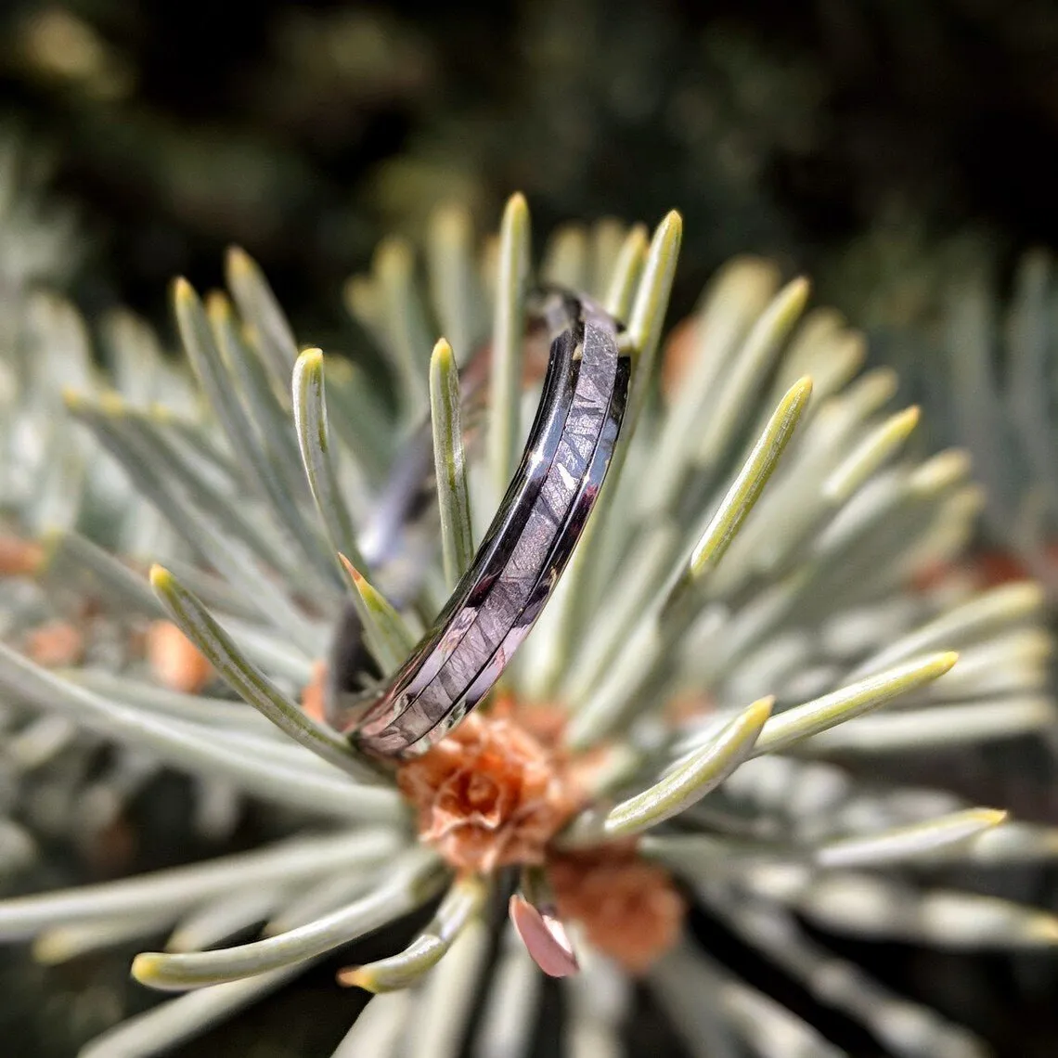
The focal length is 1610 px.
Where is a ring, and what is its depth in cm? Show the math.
Position in the image: (512, 541)
Edge pixels: (405, 756), (617, 325)
Apparent size = √((617 − 405)² + (756 − 325)²) = 480 px
True size ≈ 2.0 cm
Depth = focal length × true size ÷ apparent size = 1610 × 2.0 ÷ 480 = 6.7 cm
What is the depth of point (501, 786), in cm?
7.6
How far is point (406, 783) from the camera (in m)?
0.077
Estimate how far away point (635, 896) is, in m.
0.083
